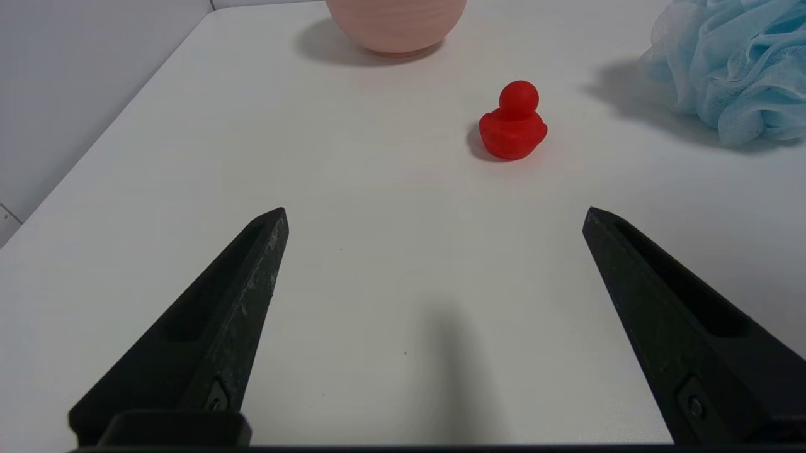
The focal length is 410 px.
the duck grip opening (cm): 4.7
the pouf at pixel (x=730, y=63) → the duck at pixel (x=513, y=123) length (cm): 13.8
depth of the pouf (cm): 25.0
